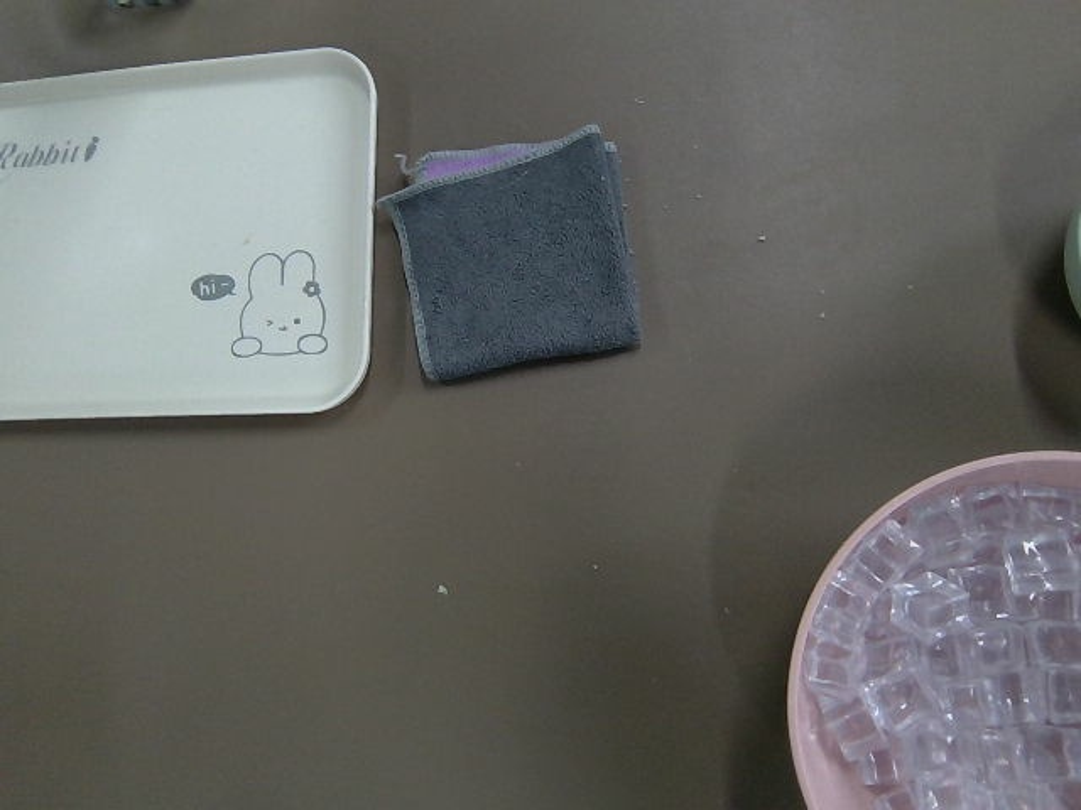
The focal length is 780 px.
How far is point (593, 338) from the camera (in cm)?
42.1
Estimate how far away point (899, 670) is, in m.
0.34
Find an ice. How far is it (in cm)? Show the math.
Position in the image: (929, 603)
Endpoints: (892, 620), (963, 592)
Size in pixels = sqrt((963 - 892)**2 + (620 - 592)**2) = 76 px
True size ~ 3.2 cm
Depth = focal length * true size / size in pixels = 780 * 3.2 / 76 = 32.8 cm
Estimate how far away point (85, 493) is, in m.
0.47
